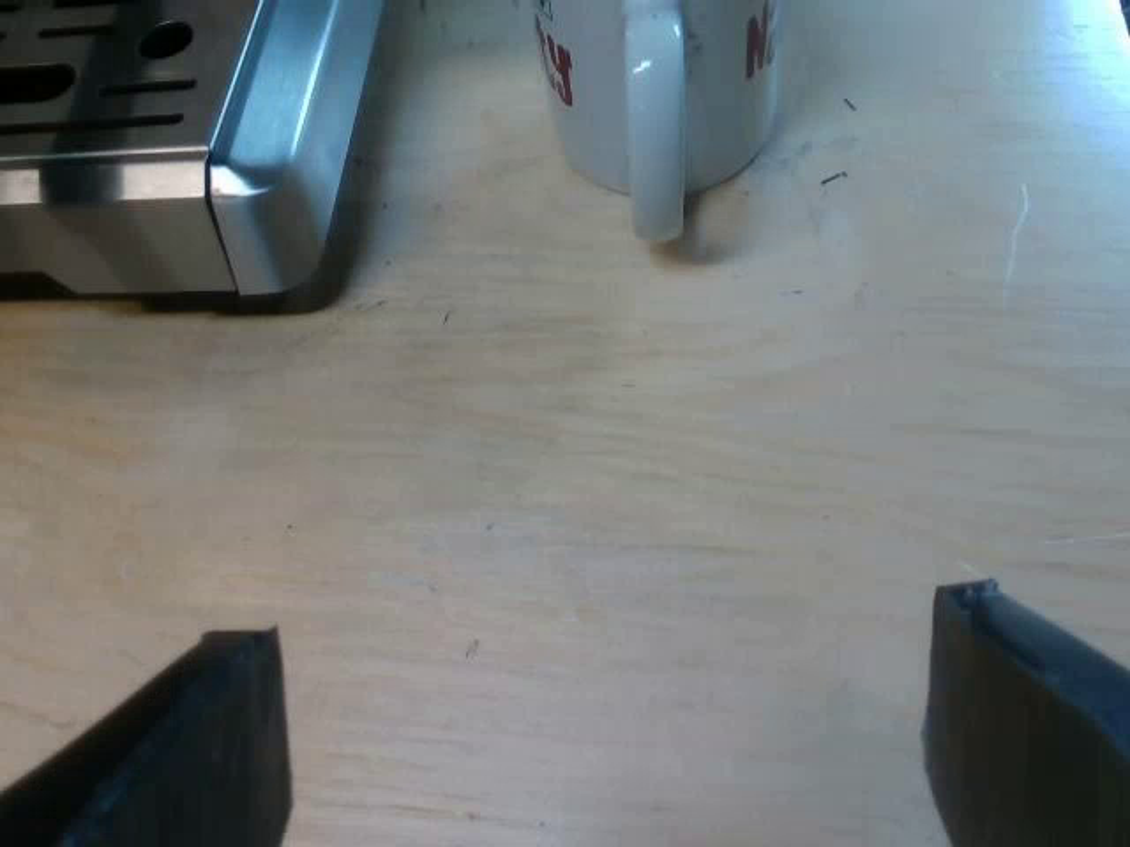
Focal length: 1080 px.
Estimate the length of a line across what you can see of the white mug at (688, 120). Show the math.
Real size ≈ 7.4 cm
Endpoints: (555, 120), (772, 120)
Size in the image = 772 - 555 = 217 px
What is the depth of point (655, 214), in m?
0.33
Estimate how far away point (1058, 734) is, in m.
0.08
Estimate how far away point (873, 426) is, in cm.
31.8
